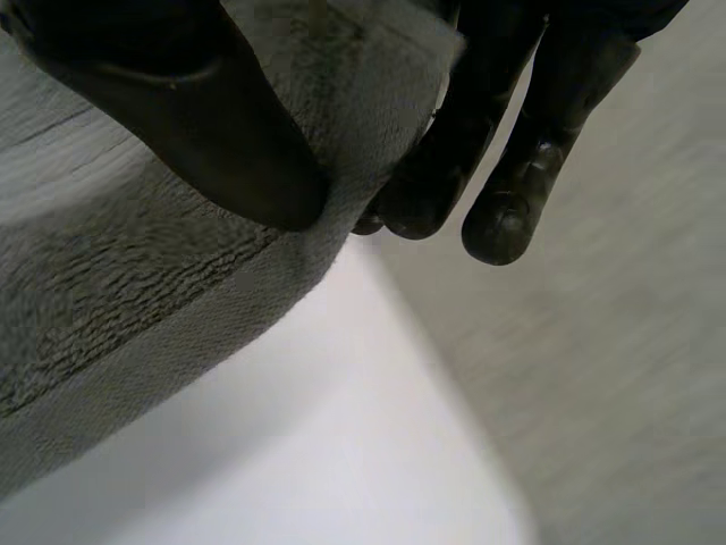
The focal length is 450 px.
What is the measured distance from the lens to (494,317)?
22.48 inches

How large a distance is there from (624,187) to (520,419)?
30.7cm

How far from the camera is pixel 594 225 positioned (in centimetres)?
50.9

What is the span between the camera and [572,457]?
0.55m

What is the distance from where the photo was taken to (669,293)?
0.48 metres

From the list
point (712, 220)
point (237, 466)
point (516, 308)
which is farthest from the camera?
point (516, 308)

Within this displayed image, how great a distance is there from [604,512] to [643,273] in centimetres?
29.7

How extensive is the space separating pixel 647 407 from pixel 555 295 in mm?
159

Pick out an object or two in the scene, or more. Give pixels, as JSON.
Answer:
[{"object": "towel", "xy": [126, 294]}]

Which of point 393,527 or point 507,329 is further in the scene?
point 507,329

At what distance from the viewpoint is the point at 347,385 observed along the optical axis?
1.376ft

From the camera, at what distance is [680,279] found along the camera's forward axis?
479 mm

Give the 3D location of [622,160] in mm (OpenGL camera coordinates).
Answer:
(291, 120, -490)

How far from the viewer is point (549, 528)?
57.0cm

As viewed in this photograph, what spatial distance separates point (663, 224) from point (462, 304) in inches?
9.51

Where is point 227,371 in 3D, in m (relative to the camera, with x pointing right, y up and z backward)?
(-0.093, -0.073, -0.316)

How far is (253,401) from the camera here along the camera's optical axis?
12.45 inches

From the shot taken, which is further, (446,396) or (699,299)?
(446,396)
